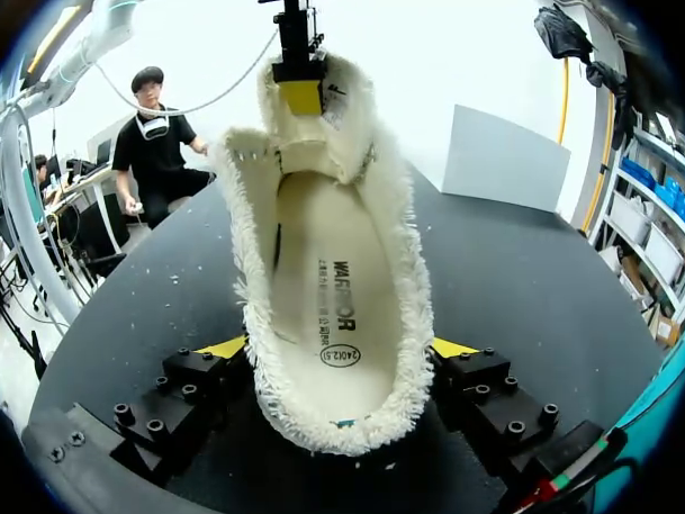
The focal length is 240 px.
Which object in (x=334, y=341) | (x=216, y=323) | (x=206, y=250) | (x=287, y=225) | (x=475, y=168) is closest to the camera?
(x=334, y=341)

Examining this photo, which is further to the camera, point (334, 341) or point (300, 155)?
point (300, 155)

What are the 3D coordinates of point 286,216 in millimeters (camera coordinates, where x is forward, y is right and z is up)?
(159, -38, 28)

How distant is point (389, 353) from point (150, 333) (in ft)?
0.493

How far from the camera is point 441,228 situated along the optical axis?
239 mm

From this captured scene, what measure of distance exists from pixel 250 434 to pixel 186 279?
13.0 cm

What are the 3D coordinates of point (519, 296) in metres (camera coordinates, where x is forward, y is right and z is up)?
(0.157, 0.148, -0.033)

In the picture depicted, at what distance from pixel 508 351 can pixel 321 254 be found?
0.137 m

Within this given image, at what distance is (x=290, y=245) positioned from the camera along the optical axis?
145 mm

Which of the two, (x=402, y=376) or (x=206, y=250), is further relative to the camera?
(x=206, y=250)

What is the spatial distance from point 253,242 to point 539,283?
240 millimetres

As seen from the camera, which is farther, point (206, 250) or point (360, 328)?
point (206, 250)

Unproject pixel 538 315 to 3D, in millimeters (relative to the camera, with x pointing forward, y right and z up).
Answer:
(139, 157, -47)

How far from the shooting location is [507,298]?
0.509ft

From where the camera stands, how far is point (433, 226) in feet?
0.793

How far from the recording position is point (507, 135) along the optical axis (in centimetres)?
26.4

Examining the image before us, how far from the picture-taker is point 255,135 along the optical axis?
12.3 centimetres

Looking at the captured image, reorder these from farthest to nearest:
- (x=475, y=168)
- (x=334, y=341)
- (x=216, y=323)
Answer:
(x=475, y=168)
(x=216, y=323)
(x=334, y=341)

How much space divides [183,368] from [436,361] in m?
0.093

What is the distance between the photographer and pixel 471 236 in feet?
0.756

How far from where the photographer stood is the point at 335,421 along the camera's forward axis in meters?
0.069

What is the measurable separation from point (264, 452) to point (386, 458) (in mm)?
53

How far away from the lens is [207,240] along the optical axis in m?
0.205
